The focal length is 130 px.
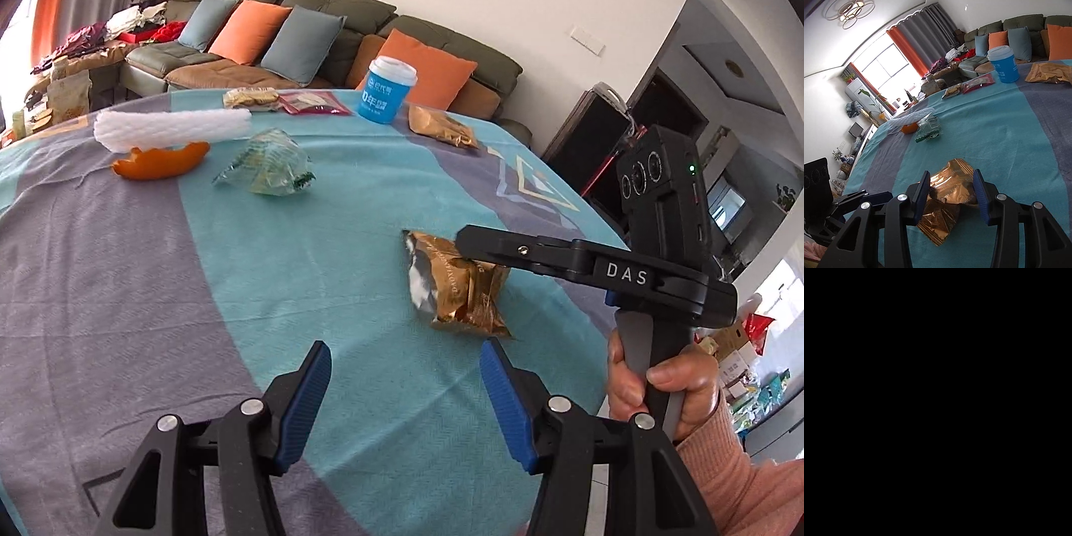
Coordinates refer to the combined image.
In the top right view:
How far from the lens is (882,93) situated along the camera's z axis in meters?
3.47

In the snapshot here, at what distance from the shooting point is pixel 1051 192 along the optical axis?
0.06 metres

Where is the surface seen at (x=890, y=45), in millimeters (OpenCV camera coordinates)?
(-1478, -2667, 2917)

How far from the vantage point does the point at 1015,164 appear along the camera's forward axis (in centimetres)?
10.4

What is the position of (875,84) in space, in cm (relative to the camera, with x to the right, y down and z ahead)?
(-203.2, -161.9, 350.8)

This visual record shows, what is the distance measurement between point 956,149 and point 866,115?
3.40 m

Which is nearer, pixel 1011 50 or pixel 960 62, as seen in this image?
pixel 1011 50

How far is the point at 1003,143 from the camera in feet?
0.42

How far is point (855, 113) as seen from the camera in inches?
107.30

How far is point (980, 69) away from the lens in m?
1.27

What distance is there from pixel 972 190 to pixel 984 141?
7.0 centimetres

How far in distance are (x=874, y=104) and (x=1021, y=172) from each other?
3.62 m

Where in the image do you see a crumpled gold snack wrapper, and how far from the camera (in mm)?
(950, 198), 95 mm

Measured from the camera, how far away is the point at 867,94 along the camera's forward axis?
2919mm

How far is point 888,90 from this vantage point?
3.79 metres

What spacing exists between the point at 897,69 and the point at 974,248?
166.16 inches

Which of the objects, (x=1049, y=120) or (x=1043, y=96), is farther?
(x=1043, y=96)

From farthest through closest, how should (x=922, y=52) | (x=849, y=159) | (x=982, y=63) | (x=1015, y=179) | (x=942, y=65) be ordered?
(x=922, y=52)
(x=942, y=65)
(x=849, y=159)
(x=982, y=63)
(x=1015, y=179)
